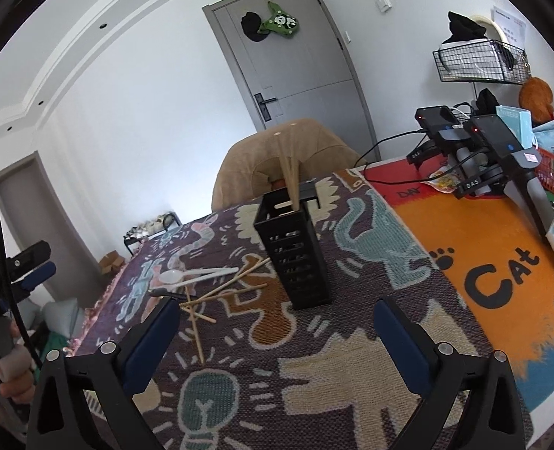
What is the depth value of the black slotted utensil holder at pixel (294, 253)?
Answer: 21.8 centimeters
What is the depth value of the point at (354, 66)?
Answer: 136.7 centimeters
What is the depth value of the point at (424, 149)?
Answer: 36.6 centimeters
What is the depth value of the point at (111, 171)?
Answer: 182.5 centimeters
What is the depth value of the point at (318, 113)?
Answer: 160.4 centimeters
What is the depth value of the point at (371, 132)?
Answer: 164.1 centimeters
